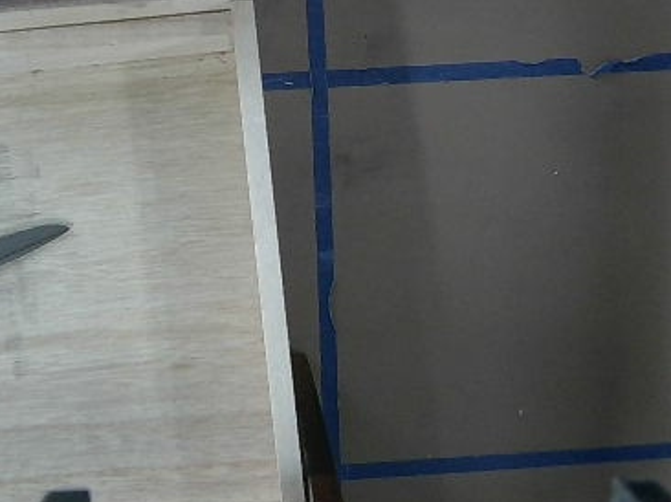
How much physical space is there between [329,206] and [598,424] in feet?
0.70

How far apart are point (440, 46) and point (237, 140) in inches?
6.48

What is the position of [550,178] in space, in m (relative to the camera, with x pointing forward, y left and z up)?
(0.504, -0.125, 0.043)

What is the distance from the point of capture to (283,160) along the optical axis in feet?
1.60

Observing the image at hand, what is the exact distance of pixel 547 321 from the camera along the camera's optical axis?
521 mm

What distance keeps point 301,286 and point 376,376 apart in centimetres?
7.1

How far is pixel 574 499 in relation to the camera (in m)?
0.55

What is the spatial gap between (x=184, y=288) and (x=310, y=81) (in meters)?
0.16

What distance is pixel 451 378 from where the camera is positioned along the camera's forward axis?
1.711 feet

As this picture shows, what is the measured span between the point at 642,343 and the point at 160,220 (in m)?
0.31

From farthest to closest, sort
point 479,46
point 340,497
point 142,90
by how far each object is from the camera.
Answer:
1. point 479,46
2. point 142,90
3. point 340,497

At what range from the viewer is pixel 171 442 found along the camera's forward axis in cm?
38.0

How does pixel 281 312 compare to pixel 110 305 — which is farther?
pixel 110 305

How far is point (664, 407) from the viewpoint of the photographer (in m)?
0.54

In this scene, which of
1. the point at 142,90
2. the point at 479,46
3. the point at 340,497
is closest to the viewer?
the point at 340,497

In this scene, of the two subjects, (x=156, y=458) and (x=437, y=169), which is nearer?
(x=156, y=458)

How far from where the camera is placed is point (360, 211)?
49.7 cm

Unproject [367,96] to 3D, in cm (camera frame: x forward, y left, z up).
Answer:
(48.4, -1.8, 8.9)

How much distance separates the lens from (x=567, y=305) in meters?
0.52

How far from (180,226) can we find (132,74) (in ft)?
0.23

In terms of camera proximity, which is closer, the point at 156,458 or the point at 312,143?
the point at 156,458

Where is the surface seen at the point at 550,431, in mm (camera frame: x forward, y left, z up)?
(534, -130, -109)

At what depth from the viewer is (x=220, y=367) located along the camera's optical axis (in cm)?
38.0
